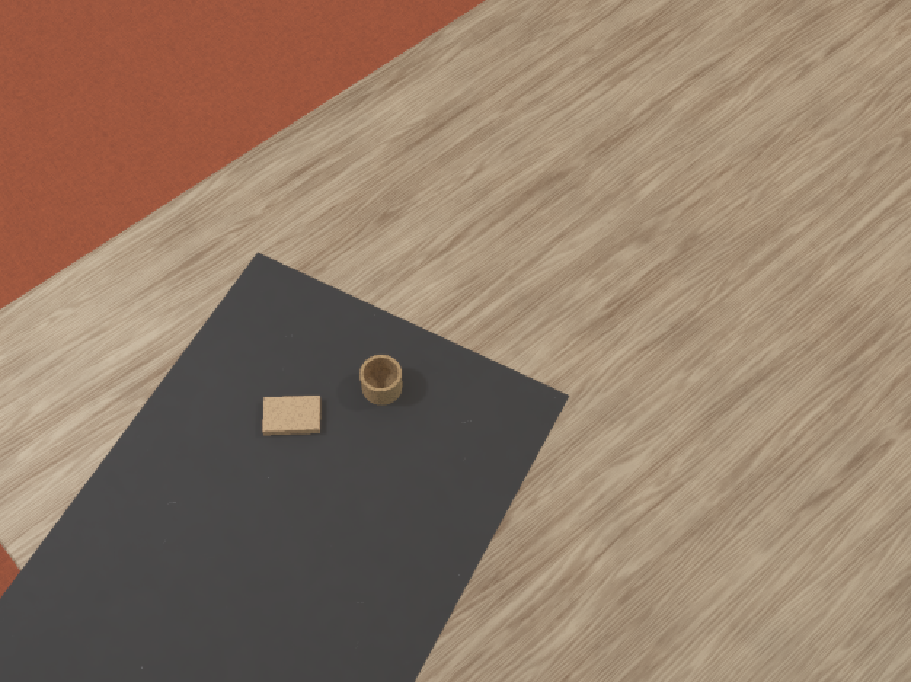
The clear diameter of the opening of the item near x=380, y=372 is 34 mm.
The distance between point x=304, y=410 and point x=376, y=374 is 80 mm.
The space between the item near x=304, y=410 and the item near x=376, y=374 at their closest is 41 mm.
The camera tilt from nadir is 30 degrees.
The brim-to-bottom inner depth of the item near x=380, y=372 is 26 mm.
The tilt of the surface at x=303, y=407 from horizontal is 0 degrees.
